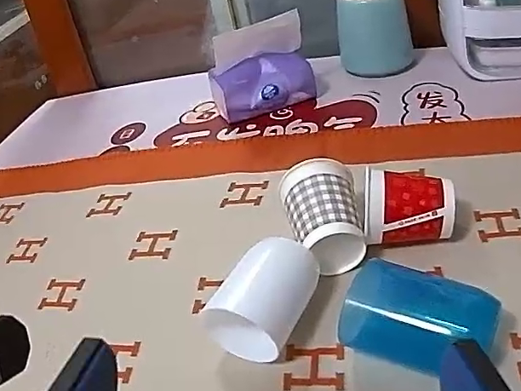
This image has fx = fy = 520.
> If a hook dragged the blue cup at (402, 317) horizontally until it lined up with the picture's centre, would it move right or left?
left
> So that the arms' paths don't cross, which object should the left-hand arm in the image handle, the blue cup at (402, 317) or the white cup at (265, 294)?
the white cup
> Of the two ends of the x-interval covering the white cup at (265, 294) and the red cup at (411, 209), which, right or left, is set by the red cup at (411, 209)?
right
> Would cropping away the right half of the photo leave the red cup at (411, 209) in it?
no
> Zoomed in at the top of this image and scrolling down, which of the red cup at (411, 209) or the white cup at (265, 294) comes into view first?
the red cup
